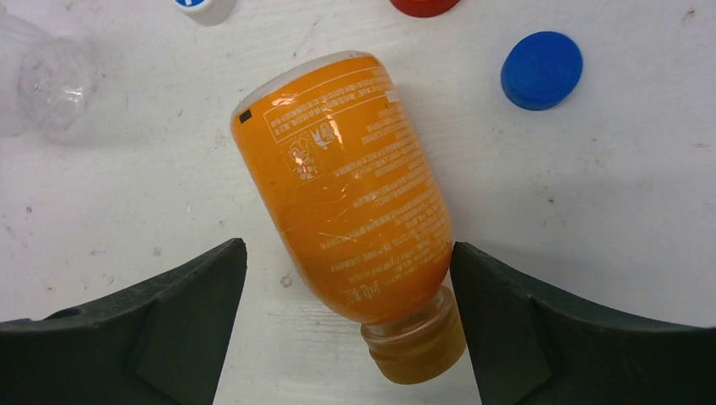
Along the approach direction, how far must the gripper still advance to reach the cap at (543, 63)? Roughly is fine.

~0.06 m

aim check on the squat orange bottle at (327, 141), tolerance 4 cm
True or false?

False

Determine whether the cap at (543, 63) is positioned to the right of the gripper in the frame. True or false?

True

